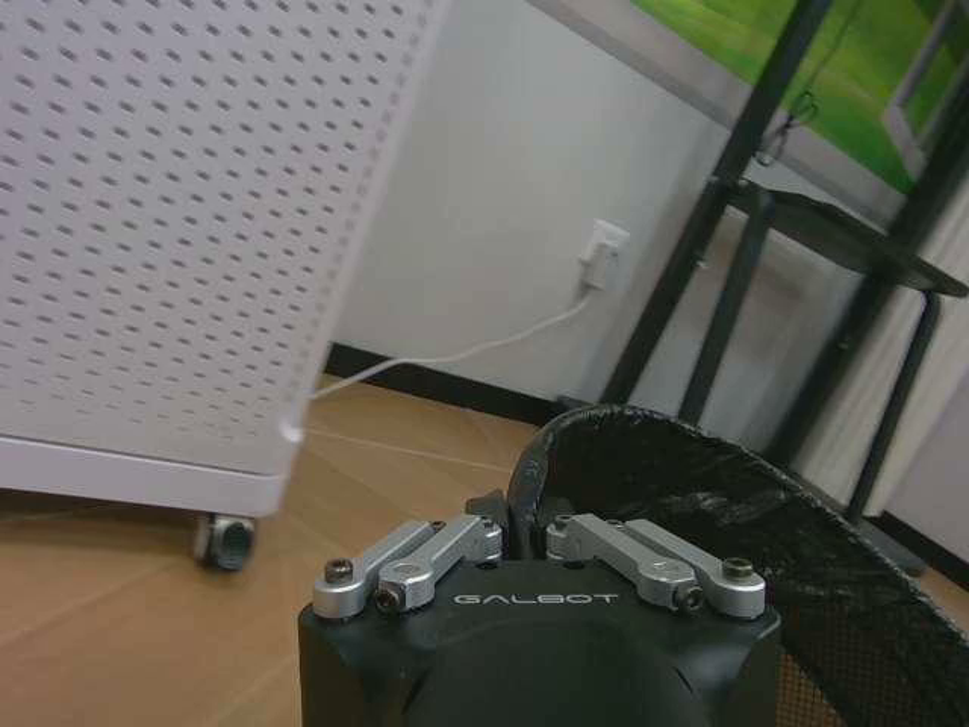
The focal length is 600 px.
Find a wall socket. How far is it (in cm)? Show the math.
Location: (600, 258)
Edges: (590, 287), (613, 225)
Span in pixels = √((613 - 590)² + (287 - 225)²) = 66 px
Actual span ≈ 12.9 cm
Depth = focal length × actual span / span in pixels = 600 × 12.9 / 66 = 117.3 cm
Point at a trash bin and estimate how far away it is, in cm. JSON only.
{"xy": [872, 655], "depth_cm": 25.8}
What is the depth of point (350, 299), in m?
1.029
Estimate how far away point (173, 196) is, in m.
0.402
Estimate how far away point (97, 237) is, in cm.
39.4
